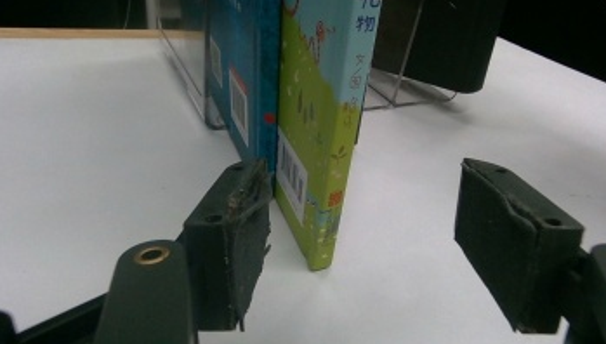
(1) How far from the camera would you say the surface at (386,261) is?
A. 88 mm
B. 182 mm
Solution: B
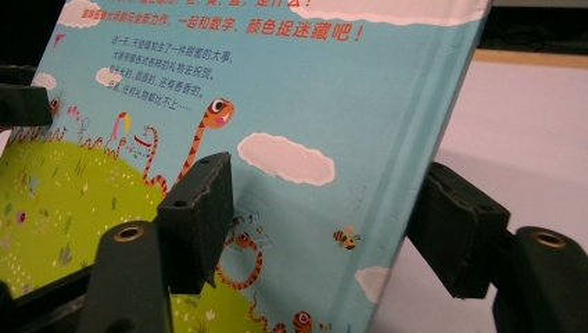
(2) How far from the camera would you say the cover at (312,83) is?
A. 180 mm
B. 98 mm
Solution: B
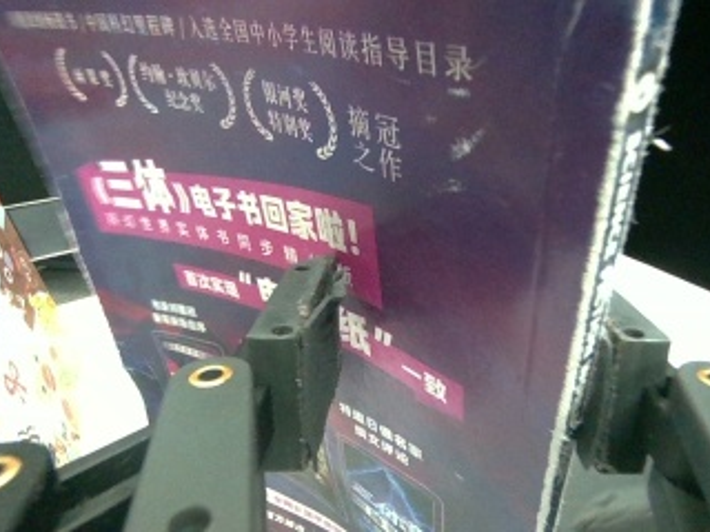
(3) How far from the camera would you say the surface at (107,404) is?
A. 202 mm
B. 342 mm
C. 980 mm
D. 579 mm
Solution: B
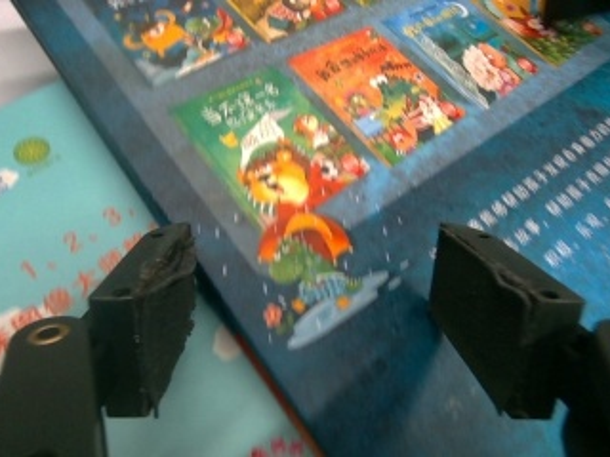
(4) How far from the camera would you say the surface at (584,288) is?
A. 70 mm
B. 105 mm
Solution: B
